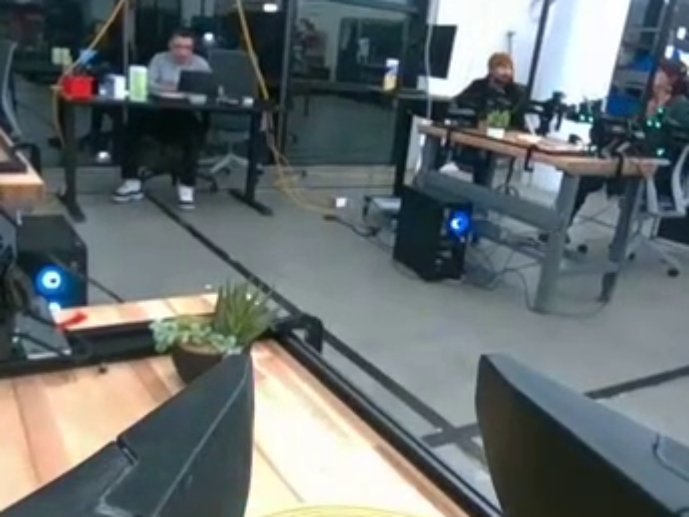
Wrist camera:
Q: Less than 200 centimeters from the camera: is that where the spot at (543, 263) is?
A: No.
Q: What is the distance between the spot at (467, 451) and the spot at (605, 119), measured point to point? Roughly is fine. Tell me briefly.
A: Just about 210 centimeters.
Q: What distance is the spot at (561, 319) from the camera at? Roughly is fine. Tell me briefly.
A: That's 344 centimeters.
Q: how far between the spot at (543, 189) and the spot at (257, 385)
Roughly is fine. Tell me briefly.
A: It comes to 307 centimeters.
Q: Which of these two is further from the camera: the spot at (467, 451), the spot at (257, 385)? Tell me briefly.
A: The spot at (467, 451) is farther.
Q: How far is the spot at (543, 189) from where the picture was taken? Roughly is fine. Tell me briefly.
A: 358 centimeters or so.
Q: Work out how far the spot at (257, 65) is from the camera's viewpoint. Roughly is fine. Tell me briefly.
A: 492 centimeters or so.
